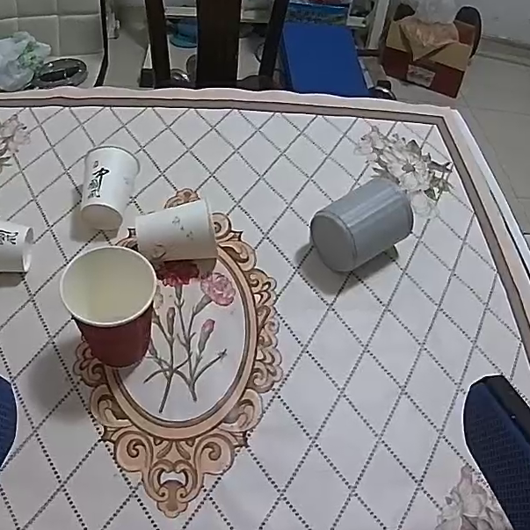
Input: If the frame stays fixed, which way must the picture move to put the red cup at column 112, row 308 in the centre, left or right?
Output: Right.
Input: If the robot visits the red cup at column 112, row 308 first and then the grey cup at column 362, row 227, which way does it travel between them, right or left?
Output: Right.
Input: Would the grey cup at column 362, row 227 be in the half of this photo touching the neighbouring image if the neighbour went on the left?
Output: No.
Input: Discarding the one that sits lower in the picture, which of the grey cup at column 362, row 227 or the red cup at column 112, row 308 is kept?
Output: The grey cup.
